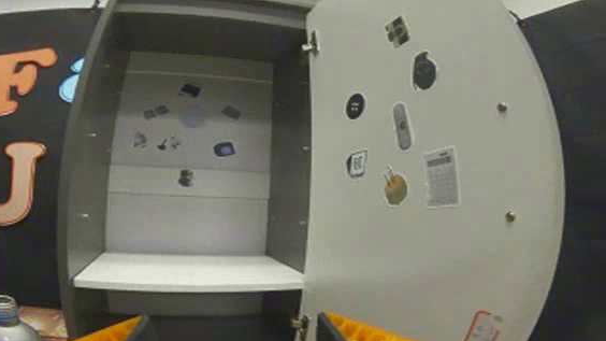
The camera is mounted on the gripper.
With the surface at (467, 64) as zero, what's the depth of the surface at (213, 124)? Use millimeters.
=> 521
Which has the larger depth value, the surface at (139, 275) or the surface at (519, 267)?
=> surface at (139, 275)
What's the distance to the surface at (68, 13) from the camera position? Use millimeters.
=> 817
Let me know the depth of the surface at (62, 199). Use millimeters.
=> 369
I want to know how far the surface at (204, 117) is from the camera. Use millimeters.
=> 765
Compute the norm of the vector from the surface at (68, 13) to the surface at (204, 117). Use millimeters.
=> 694
